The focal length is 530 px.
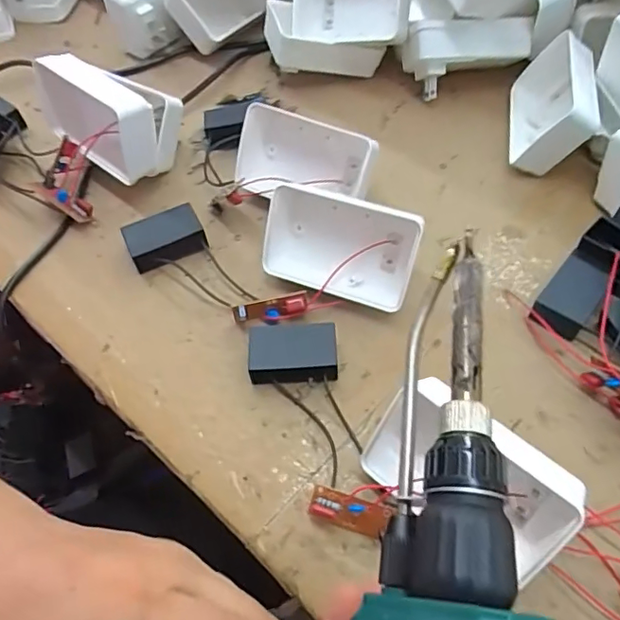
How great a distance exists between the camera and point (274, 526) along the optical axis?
0.260m

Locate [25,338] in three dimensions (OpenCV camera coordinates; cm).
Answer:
(-34.7, 3.6, 65.2)

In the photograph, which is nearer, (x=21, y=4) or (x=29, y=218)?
(x=29, y=218)

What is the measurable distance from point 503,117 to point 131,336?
31.0 cm

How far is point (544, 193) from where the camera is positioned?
0.371 m

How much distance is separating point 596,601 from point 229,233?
0.959ft

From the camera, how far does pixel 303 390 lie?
0.987ft

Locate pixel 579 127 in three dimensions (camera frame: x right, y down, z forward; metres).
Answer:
(0.169, -0.113, 0.340)

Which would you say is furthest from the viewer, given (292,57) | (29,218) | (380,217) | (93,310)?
(292,57)

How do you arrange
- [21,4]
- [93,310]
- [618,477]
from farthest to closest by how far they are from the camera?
[21,4] > [93,310] > [618,477]

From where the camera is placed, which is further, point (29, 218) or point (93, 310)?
point (29, 218)

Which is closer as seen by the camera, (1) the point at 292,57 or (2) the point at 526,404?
(2) the point at 526,404

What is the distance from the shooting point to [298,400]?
296mm

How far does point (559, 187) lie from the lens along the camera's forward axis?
37.2cm

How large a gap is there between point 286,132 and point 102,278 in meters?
0.156

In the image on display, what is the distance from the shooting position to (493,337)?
0.312 metres

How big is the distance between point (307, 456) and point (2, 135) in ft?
1.099

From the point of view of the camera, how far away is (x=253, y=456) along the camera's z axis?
0.280 meters

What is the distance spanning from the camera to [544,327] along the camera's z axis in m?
0.310

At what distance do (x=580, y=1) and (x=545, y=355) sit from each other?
10.95 inches

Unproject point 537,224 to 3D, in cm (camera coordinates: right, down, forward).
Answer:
(14.9, -5.5, 35.5)

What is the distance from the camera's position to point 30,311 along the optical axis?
13.54 inches
